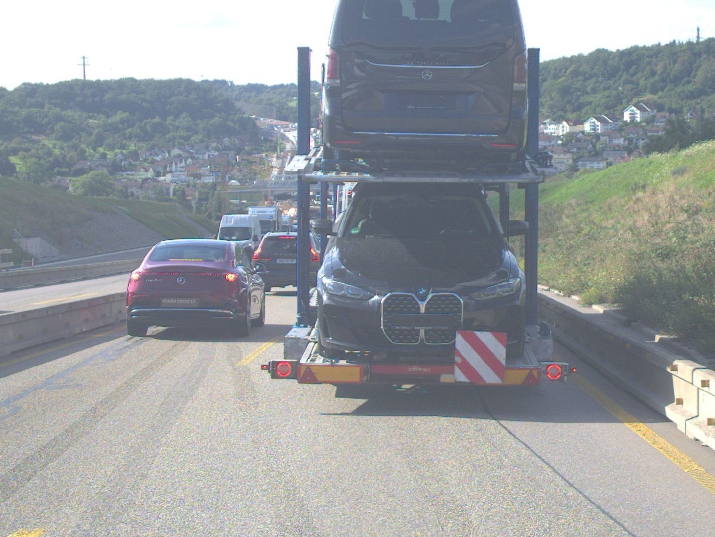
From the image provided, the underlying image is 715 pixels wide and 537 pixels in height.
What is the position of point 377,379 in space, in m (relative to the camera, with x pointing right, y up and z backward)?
(0.17, -0.91, -13.86)

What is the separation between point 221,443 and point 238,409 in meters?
2.46

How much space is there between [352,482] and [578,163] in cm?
494

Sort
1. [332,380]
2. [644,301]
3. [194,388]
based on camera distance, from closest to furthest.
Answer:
[332,380]
[194,388]
[644,301]

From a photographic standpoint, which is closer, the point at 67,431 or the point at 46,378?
the point at 67,431

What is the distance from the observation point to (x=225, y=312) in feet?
78.7

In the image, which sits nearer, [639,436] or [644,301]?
[639,436]

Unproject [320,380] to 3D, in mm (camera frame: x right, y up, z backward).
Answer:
(-307, -929, -14047)

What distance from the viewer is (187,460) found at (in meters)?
11.4

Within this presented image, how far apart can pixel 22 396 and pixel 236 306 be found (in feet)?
27.7

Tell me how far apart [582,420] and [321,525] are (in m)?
5.49

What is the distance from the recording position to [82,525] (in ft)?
29.0

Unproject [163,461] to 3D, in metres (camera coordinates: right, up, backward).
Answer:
(-1.31, -1.29, -11.35)

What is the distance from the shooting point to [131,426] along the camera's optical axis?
13.5 meters

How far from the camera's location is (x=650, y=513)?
9.27m

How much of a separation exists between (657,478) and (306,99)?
7.72m

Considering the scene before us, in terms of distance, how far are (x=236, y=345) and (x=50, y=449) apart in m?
11.4

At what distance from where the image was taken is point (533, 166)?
48.9 ft

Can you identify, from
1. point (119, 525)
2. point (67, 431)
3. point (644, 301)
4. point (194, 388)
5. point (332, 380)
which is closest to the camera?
point (119, 525)

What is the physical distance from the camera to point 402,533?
8.60m

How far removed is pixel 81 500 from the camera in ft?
31.6

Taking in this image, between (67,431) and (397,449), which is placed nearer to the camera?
(397,449)

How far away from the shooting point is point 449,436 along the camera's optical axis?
42.2ft
